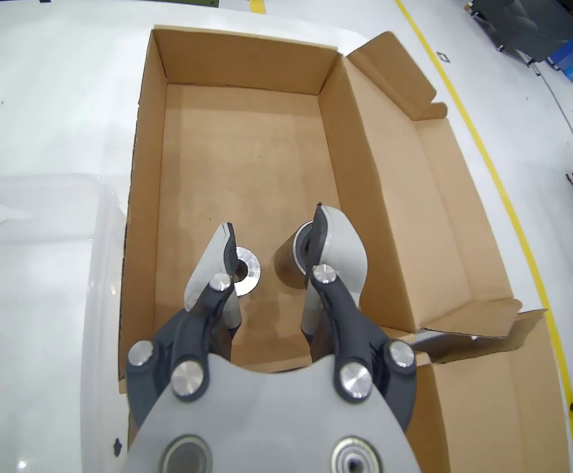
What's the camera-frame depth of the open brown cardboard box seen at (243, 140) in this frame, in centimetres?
Approx. 26.5 centimetres
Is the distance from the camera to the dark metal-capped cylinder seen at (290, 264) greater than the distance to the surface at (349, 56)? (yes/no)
No
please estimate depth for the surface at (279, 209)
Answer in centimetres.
Approx. 25.2 centimetres
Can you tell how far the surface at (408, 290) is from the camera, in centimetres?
Approx. 18.9 centimetres
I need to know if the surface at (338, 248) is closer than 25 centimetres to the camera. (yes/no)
Yes
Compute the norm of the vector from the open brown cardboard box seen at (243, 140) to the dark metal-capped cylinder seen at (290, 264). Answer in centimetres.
Approx. 17.0 centimetres
